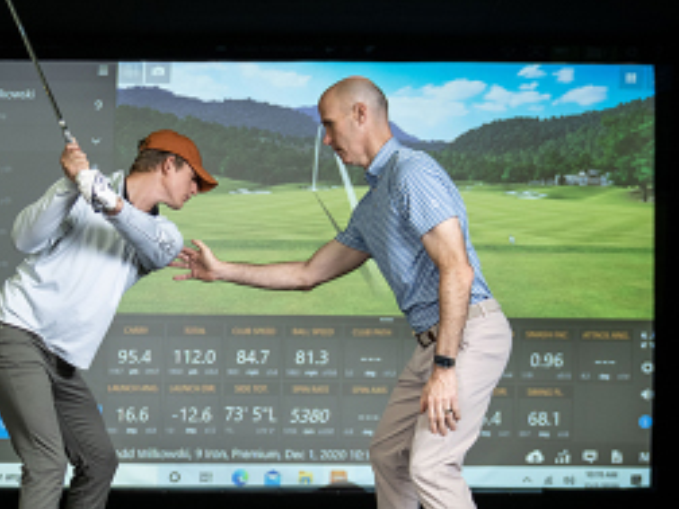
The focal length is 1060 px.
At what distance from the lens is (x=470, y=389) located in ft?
9.40

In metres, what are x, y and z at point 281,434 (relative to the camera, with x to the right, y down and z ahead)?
(-0.29, 0.90, 5.23)

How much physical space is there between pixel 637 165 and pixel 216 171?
2.14 meters

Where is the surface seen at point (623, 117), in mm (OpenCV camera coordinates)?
(1447, -698, 5508)

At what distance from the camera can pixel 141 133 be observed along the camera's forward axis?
533cm

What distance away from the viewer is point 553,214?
5479 mm

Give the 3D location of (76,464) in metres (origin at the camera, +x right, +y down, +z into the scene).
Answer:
(-0.83, 0.67, 3.31)

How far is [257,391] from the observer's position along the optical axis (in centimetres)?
523

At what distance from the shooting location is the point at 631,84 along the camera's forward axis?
5.53m

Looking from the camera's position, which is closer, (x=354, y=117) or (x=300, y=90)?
(x=354, y=117)

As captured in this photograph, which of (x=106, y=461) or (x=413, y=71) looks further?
(x=413, y=71)

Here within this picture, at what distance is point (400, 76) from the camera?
5465 millimetres

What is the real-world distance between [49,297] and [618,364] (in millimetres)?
3261

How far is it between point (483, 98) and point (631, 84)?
0.77 meters

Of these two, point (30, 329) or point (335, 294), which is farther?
point (335, 294)

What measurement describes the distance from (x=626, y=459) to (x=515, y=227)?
1.29m

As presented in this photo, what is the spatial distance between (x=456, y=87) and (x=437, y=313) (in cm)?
269

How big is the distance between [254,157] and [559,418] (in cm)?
202

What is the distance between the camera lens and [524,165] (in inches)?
216

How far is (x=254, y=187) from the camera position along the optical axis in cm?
540

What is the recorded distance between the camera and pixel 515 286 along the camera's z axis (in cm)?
539
